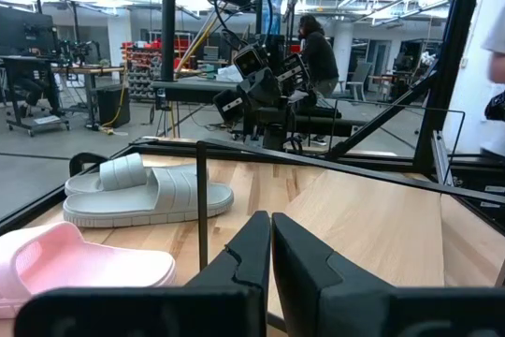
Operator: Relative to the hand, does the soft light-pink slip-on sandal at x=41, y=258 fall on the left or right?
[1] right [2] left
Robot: 2
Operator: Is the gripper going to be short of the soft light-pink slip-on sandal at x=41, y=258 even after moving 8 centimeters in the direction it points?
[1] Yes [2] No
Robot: 1
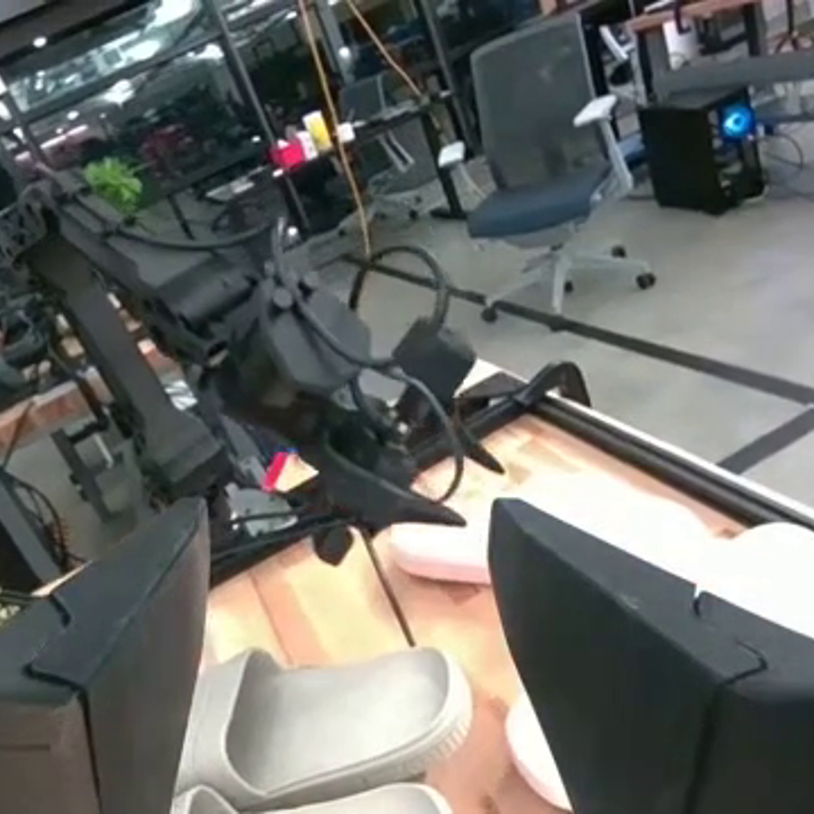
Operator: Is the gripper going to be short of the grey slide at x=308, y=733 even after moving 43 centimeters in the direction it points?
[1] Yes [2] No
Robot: 2
